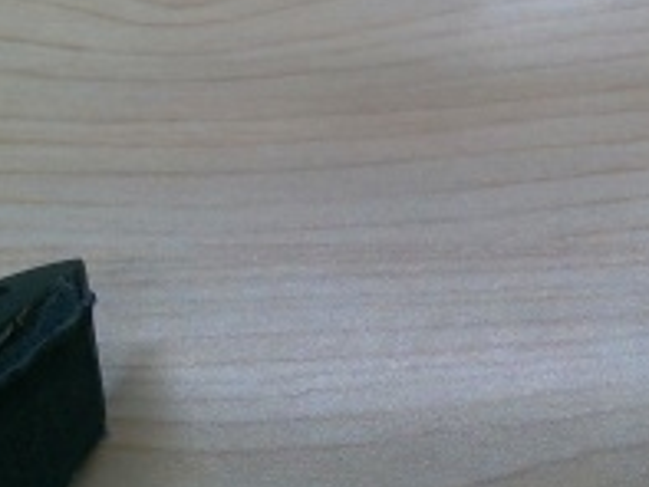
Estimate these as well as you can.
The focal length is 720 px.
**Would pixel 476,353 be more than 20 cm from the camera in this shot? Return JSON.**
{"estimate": false}

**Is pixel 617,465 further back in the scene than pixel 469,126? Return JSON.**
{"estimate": false}

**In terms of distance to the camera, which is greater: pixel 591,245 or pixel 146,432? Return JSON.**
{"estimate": "pixel 591,245"}

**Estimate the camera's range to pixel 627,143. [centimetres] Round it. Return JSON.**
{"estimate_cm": 14}

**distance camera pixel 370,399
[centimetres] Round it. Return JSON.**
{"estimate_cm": 12}

